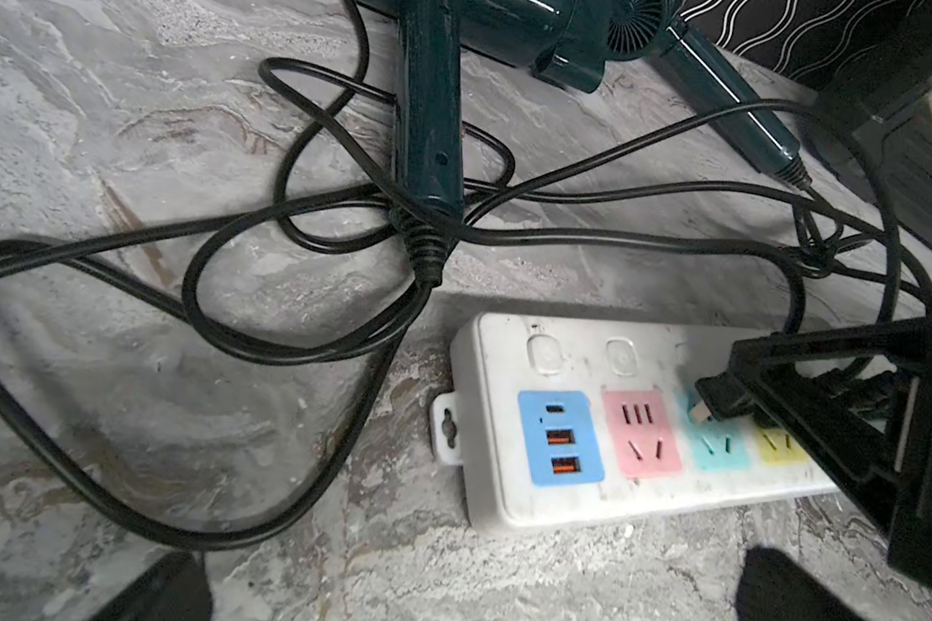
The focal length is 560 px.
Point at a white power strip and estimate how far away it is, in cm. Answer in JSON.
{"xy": [565, 427], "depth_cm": 22.3}
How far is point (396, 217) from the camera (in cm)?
24.2
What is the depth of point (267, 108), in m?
0.268
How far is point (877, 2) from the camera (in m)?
0.549
